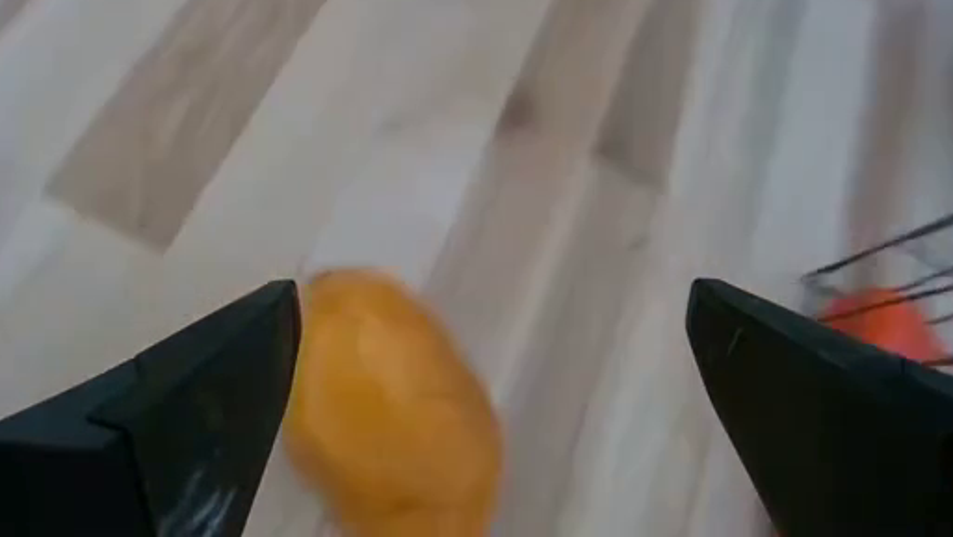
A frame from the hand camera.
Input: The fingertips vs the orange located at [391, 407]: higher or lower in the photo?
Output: higher
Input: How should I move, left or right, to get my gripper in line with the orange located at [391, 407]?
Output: left
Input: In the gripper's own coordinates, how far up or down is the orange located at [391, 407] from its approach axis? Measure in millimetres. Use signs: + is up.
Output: -49
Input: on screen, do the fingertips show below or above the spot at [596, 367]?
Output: above
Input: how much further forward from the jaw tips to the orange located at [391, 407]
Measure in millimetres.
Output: 33
